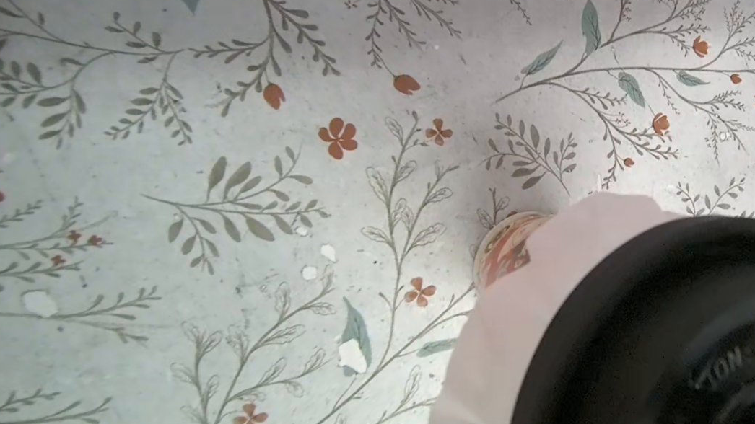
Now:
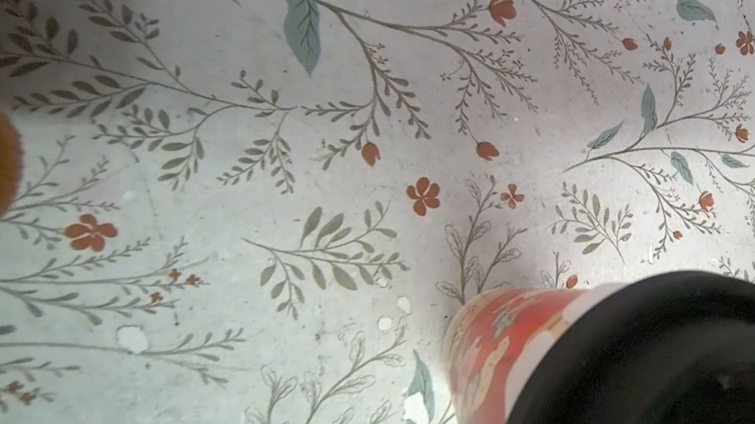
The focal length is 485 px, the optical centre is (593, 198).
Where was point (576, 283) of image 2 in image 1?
[518, 220]
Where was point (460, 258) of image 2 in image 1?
[385, 201]
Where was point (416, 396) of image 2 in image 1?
[350, 342]
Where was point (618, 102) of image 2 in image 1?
[555, 20]
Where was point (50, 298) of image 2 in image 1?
out of view
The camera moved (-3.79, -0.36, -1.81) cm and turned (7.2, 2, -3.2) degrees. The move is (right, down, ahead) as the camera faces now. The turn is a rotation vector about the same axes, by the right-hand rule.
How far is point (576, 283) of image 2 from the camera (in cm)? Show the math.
In image 1: (518, 220)
Lens distortion: small
Without the rotation = (518, 220) rotated by (-7.2, -2, 3.2) degrees = (497, 277)
Parallax in x = 497 - 576 = -79 px
Pixels from centre = 497 - 593 = -96 px
Depth = (focal length · move right - pixels from centre · move ahead) / parallax = (485 · (-3.79) - (-96) · (-1.81)) / (-79) = (-1838.15 - 173.76) / (-79) = -2011.91 / (-79) = 25.5 cm
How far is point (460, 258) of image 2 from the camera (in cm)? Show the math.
In image 1: (385, 201)
Lens distortion: small
Without the rotation = (385, 201) rotated by (-7.2, -2, 3.2) degrees = (361, 250)
Parallax in x = 361 - 460 = -99 px
Pixels from centre = 361 - 593 = -232 px
Depth = (focal length · move right - pixels from centre · move ahead) / parallax = (485 · (-3.79) - (-232) · (-1.81)) / (-99) = (-1838.15 - 419.92) / (-99) = -2258.07 / (-99) = 22.8 cm
